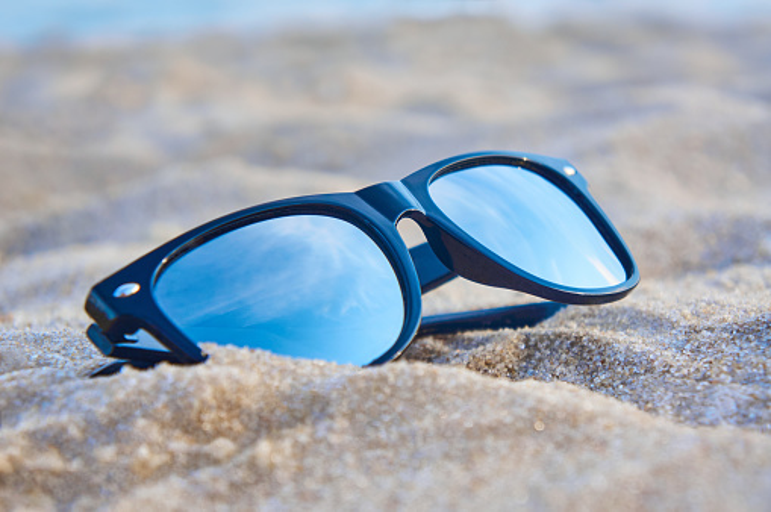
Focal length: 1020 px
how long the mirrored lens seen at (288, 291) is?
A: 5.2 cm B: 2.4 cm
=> A
